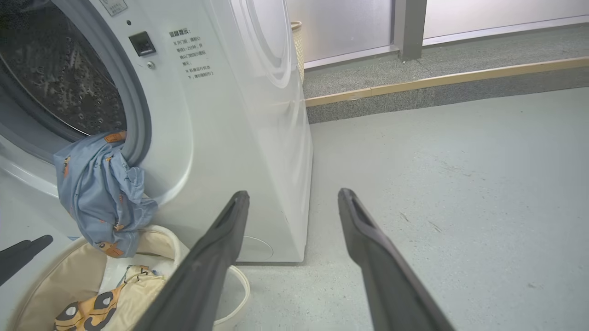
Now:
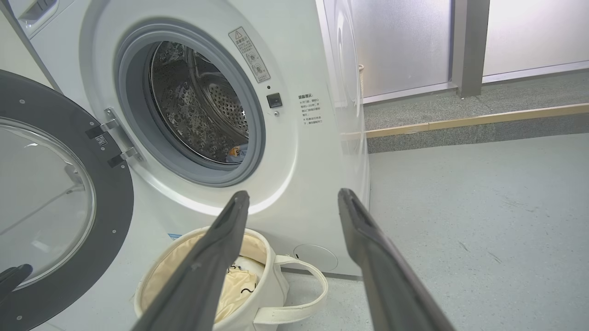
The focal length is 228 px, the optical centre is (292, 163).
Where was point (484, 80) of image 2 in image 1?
[424, 42]
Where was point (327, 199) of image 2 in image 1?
[244, 181]
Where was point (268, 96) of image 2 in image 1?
[133, 38]
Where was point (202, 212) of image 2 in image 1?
hidden
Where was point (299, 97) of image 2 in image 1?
[171, 35]
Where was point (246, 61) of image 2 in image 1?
out of view
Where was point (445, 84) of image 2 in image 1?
[387, 47]
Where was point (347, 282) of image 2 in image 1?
[287, 269]
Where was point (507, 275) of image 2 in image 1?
[447, 242]
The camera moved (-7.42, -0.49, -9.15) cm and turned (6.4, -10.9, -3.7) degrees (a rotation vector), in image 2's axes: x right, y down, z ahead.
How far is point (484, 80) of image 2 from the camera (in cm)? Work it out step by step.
In image 1: (424, 42)
Lens distortion: too large to triangulate
Estimated depth ≈ 103.9 cm
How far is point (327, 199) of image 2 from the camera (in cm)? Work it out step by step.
In image 1: (244, 181)
Lens distortion: small
With the camera's turn undone = (244, 181) rotated by (-6.4, 10.9, 3.7) degrees = (286, 205)
Disparity in x = 286 − 327 = -41 px
Pixels from centre = 286 − 292 = -6 px
Depth = (focal length × move right − pixels from centre × move ahead) / disparity = (228 × (-7.42) − (-6) × (-9.15)) / (-41) = (-1691.76 − 54.9) / (-41) = -1746.66 / (-41) = 42.6 cm
